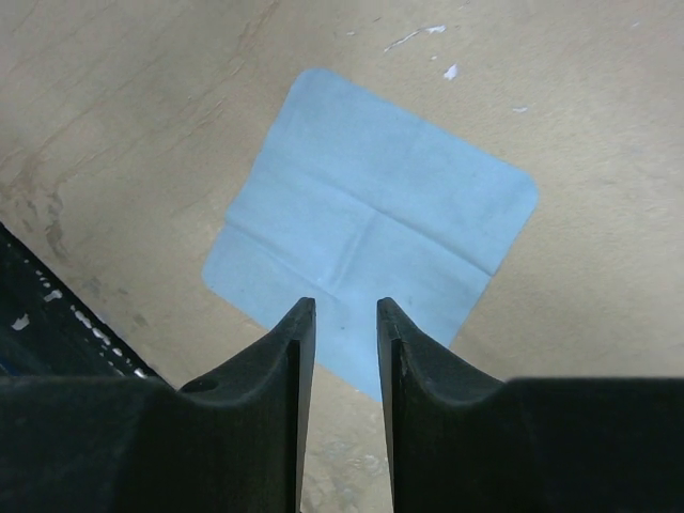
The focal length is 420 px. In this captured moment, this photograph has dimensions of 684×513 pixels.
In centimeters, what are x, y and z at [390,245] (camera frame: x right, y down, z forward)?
(2.1, -0.9, 21.5)

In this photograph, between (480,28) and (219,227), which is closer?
(480,28)

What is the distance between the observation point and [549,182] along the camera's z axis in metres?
0.199

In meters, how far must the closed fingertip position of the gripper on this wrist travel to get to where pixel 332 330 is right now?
0.079

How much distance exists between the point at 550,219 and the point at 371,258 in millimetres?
89

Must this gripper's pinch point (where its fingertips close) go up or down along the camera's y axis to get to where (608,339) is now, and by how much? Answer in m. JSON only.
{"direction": "down", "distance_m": 0.022}

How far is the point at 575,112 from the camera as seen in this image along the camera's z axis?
0.194m

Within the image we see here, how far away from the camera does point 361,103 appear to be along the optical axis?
0.210 metres

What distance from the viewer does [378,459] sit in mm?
229

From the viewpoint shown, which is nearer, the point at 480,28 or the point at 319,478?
the point at 480,28

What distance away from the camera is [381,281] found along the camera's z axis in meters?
0.217

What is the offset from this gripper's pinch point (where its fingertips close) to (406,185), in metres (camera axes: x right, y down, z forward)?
(0.030, -0.054, 0.061)

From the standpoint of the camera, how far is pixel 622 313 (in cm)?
19.9

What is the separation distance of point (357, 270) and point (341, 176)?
4.9cm

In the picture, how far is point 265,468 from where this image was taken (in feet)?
0.210

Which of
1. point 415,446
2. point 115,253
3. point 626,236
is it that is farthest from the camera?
point 115,253

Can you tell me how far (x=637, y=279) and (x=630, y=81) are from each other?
0.091 meters

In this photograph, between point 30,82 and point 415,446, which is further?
point 30,82

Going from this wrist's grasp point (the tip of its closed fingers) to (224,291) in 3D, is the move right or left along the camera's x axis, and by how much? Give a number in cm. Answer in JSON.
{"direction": "left", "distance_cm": 6.8}

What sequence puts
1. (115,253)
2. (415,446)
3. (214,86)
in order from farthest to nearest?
(115,253) → (214,86) → (415,446)

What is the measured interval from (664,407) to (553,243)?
0.606 feet

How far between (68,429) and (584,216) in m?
0.215

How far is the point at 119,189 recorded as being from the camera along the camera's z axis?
0.238m

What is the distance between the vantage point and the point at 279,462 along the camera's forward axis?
74 millimetres

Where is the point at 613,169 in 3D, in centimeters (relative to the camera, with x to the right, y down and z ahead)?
(12.3, -4.3, 19.3)

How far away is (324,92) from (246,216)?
0.250 ft

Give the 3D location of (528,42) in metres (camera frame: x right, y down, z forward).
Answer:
(0.084, -0.103, 0.194)
